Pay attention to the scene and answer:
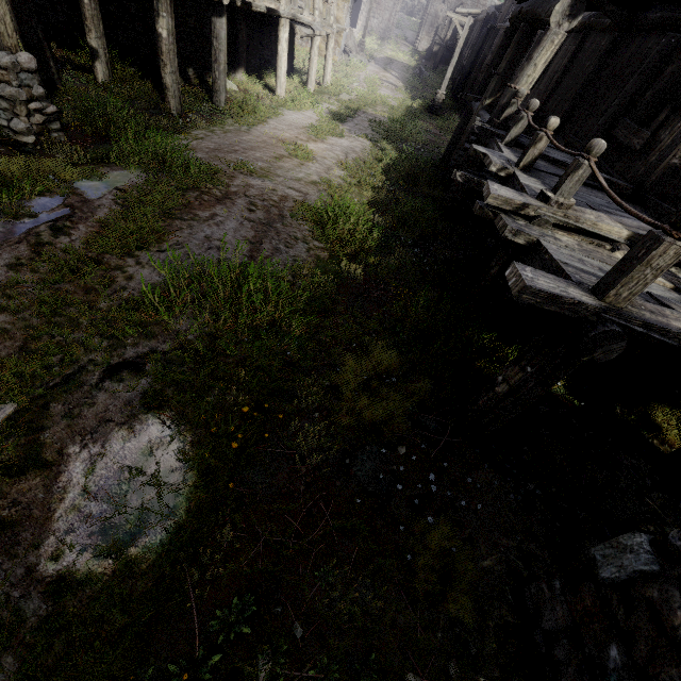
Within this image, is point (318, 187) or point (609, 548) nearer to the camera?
point (609, 548)

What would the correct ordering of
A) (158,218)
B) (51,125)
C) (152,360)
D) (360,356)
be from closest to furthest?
(152,360) < (360,356) < (158,218) < (51,125)

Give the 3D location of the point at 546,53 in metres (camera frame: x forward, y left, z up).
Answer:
(6.84, -4.14, 5.76)

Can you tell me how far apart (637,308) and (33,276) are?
5.65 metres

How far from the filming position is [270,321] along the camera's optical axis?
402cm

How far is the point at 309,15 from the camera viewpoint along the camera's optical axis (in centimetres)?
1439

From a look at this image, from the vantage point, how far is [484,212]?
14.4ft

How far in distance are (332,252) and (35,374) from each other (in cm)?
422

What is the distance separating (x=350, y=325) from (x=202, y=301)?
183 cm

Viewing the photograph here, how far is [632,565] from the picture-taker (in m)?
1.96

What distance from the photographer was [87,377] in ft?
9.63

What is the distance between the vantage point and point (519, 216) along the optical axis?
4.37 meters

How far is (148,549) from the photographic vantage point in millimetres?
2244

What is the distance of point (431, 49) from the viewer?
39688 millimetres

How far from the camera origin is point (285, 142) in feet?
30.8

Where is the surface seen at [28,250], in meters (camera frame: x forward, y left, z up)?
(3.85, 3.53, 1.02)

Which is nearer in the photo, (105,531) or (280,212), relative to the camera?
(105,531)

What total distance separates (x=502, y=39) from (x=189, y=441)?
44.6ft

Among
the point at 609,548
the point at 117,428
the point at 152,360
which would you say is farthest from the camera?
the point at 152,360

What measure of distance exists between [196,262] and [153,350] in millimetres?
1311

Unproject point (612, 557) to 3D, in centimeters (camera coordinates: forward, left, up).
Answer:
(208, -166, -132)

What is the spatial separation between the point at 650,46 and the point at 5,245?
1169cm

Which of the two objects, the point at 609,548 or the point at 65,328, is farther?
the point at 65,328
